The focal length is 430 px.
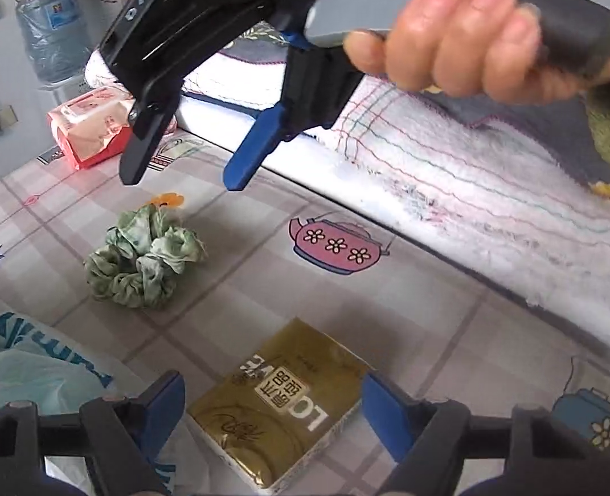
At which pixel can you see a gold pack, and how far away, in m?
(287, 421), 0.171 m

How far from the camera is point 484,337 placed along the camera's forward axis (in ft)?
0.731

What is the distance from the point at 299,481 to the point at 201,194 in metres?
0.260

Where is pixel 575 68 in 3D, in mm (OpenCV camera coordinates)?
(82, -55, 102)

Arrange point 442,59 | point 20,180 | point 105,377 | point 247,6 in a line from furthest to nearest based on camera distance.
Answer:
point 20,180 > point 105,377 > point 247,6 > point 442,59

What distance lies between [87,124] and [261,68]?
0.205 meters

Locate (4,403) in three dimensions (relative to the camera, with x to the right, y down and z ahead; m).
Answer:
(-0.116, 0.059, 0.128)

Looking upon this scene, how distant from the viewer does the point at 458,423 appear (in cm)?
8.5

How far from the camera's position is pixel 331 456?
17.5cm

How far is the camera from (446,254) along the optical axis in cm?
28.0

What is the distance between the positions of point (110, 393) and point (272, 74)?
1.082 feet

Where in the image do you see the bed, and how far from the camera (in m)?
(384, 290), 0.258 m

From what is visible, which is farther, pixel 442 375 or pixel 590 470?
pixel 442 375

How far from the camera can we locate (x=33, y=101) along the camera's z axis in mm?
1514

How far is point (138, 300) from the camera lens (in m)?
0.262

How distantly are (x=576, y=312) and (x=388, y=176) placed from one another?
160 mm

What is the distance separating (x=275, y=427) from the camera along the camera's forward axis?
169 millimetres

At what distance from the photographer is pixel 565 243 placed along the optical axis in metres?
0.223

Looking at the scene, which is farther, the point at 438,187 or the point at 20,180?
the point at 20,180

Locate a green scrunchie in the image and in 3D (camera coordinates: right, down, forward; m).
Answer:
[144,261], at (-0.102, 0.008, 0.261)
